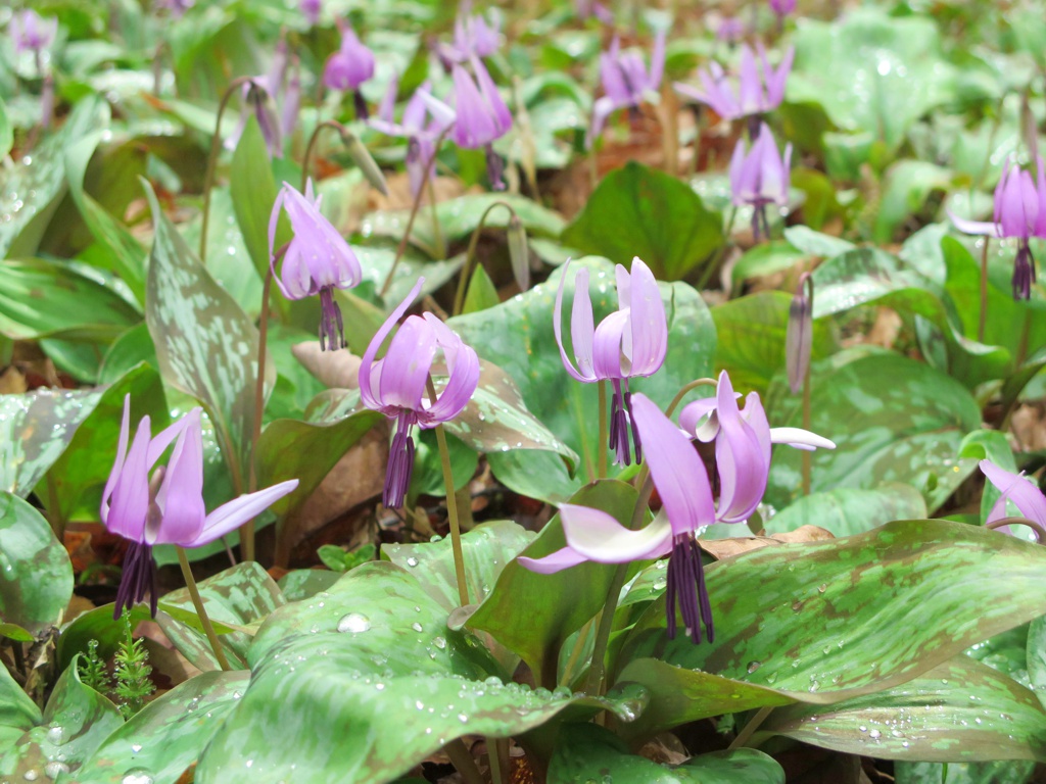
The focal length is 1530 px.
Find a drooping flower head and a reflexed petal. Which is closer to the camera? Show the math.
Drooping flower head: at (410, 385), depth ~ 42.7 cm
Reflexed petal: at (673, 469), depth ~ 36.9 cm
Comparison: 36.9 < 42.7
Answer: reflexed petal
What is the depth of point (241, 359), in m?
0.600
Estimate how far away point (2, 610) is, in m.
0.502
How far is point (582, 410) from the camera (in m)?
0.590
